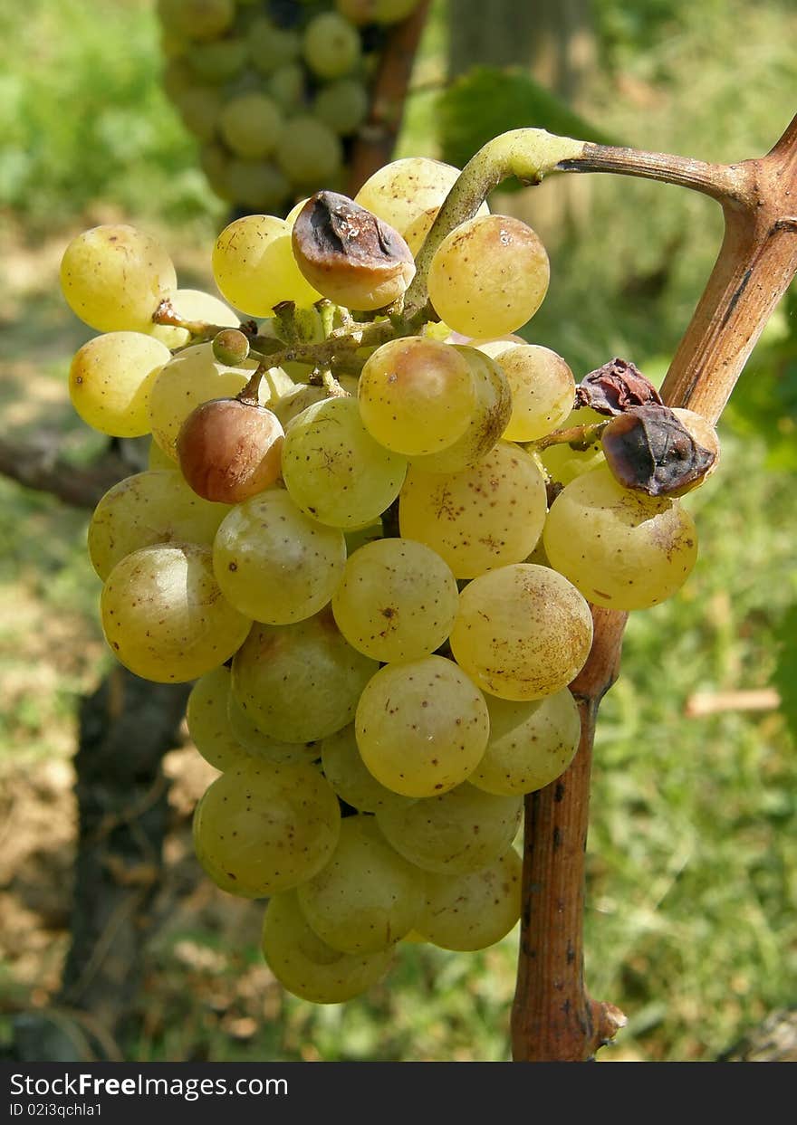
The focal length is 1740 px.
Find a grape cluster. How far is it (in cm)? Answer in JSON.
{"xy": [366, 554], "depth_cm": 19.5}
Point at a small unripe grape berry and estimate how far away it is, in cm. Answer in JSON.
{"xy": [230, 449], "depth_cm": 18.7}
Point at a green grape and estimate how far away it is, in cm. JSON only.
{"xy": [619, 542], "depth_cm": 19.1}
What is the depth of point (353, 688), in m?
0.203
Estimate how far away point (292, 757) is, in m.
0.210
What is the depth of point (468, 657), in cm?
19.7
